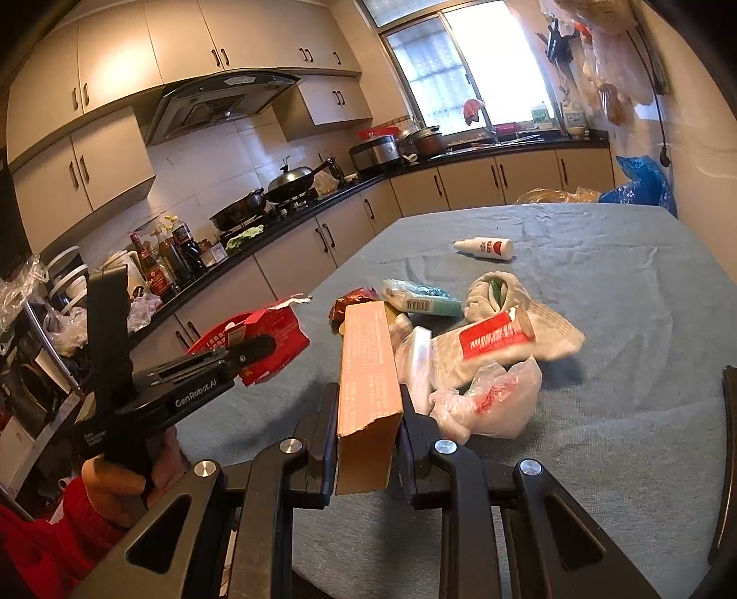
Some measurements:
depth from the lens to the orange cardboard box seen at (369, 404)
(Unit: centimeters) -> About 9.6 centimeters.
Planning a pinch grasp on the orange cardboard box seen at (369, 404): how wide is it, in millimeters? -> 23 millimeters or so.
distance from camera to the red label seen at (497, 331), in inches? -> Its depth is about 7.5 inches.
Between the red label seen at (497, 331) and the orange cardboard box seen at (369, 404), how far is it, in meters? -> My estimate is 0.137 meters.
